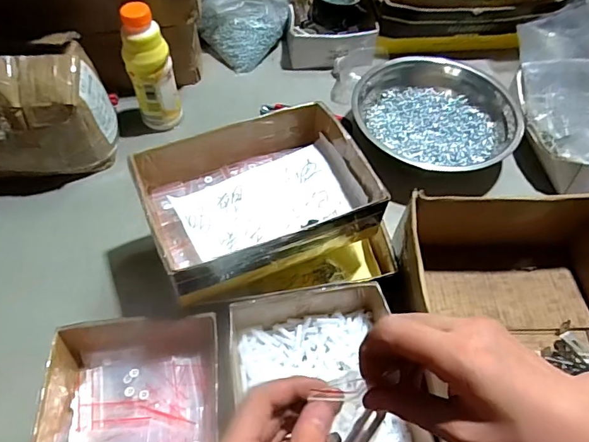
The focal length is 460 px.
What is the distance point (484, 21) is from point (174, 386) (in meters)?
0.760

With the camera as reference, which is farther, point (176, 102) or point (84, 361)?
point (176, 102)

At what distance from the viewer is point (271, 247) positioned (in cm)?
47.4

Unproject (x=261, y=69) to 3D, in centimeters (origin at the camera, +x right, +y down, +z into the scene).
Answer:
(-6.1, -27.3, 83.8)

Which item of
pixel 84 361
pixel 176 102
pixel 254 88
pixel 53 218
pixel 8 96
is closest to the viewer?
pixel 84 361

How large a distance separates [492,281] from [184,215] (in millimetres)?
401

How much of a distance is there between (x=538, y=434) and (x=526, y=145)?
56.4 cm

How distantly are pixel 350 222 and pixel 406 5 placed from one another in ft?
1.624

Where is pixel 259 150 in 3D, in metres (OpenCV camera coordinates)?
(-0.046, -0.091, 0.601)

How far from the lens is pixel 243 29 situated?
0.831 metres

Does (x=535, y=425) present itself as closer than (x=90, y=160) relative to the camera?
Yes

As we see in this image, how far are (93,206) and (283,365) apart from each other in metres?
0.356

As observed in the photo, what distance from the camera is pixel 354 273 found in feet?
1.956

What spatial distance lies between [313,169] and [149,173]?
0.667 ft

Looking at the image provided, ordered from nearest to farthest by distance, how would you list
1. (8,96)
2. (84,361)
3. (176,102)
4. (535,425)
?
1. (535,425)
2. (84,361)
3. (8,96)
4. (176,102)

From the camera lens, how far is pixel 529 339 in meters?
0.570

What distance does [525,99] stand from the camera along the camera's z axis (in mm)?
740

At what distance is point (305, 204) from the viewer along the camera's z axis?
0.562 metres

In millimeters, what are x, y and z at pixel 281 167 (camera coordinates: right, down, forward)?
(-17, -68, 591)

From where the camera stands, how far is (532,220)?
583 mm

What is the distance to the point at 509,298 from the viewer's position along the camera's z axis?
0.593m

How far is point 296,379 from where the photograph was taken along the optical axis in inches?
11.62

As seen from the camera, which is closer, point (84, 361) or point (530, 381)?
point (530, 381)
